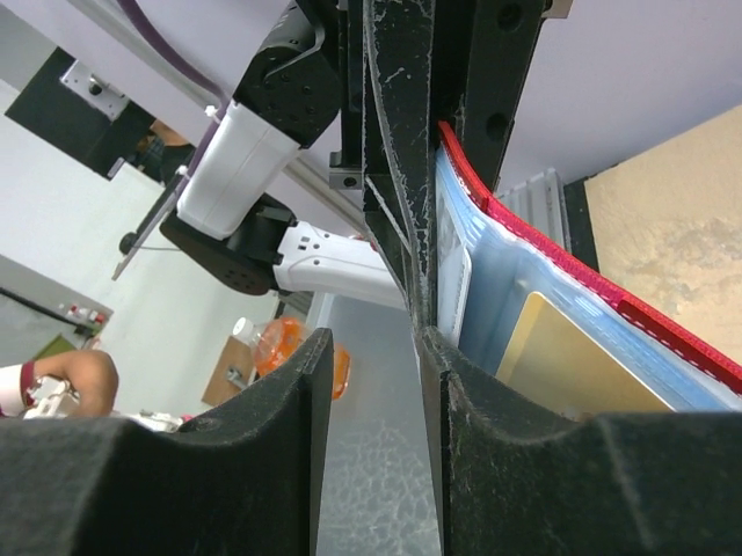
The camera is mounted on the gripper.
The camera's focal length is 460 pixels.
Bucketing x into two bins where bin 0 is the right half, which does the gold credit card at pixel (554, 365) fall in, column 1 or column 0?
column 0
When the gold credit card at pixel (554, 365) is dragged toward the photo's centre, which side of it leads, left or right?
left
